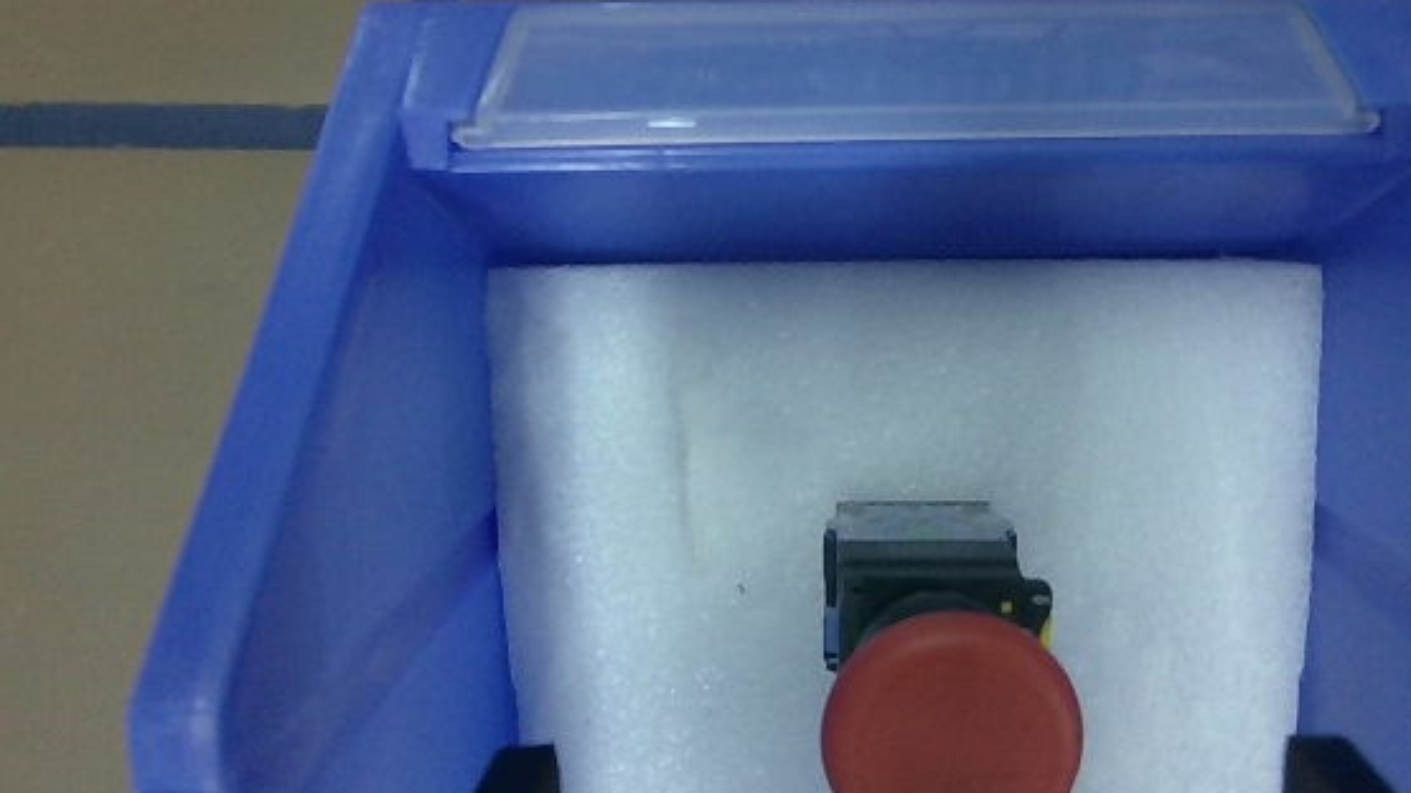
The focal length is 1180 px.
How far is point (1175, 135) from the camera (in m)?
0.200
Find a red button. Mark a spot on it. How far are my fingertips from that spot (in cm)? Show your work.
Where the fingertips would meet: at (911, 770), depth ~ 16.0 cm
Red button: at (952, 738), depth ~ 17.0 cm
Ahead = object depth - fingertip depth = 17.0 - 16.0 = 1.0 cm
Right of the fingertips ~ 0.7 cm
Down from the fingertips ~ -0.1 cm
Total distance = sqrt(ahead**2 + right**2 + down**2) = sqrt(1.0**2 + 0.7**2 + (-0.1)**2) = 1.2 cm
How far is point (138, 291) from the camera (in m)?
0.269
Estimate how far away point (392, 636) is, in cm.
19.7
